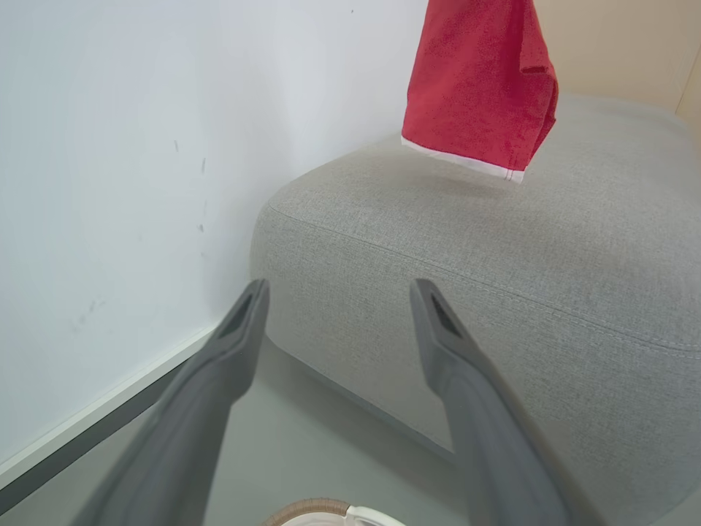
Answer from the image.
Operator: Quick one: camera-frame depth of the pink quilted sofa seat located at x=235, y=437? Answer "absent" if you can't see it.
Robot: absent
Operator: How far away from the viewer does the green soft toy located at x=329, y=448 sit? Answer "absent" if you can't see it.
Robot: absent
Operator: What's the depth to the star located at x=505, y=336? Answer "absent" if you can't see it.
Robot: absent
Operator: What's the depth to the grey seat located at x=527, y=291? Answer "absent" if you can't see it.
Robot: 31.6 centimeters
